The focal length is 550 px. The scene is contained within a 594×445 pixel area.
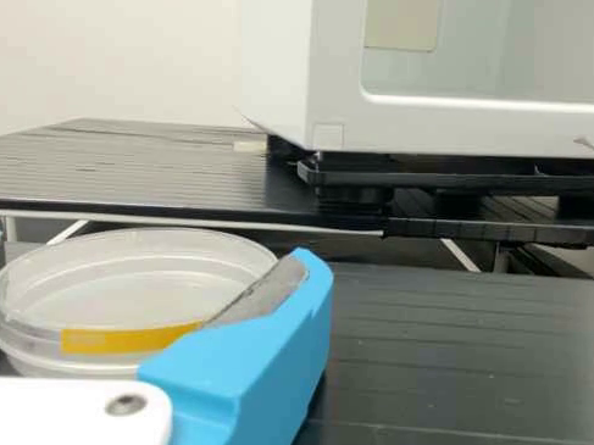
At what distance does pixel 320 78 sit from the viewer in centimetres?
31.8

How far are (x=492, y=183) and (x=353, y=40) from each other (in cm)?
12.4

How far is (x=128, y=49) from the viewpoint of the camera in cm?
75.7

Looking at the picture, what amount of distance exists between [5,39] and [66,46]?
8.3cm

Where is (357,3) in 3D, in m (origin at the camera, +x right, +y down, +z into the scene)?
(0.034, -0.124, 0.308)

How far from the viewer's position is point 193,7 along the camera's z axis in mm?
741

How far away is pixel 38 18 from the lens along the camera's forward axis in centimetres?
74.6

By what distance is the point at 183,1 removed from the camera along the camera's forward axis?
739mm

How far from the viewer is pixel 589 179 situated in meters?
0.353

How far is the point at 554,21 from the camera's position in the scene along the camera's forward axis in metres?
0.543

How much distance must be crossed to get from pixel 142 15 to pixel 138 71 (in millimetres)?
75

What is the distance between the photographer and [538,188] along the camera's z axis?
0.350 meters

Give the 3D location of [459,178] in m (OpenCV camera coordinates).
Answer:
(0.101, -0.027, 0.343)

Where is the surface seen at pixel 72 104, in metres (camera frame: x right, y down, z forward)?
(-0.319, -0.168, 0.783)

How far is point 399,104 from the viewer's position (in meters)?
0.323
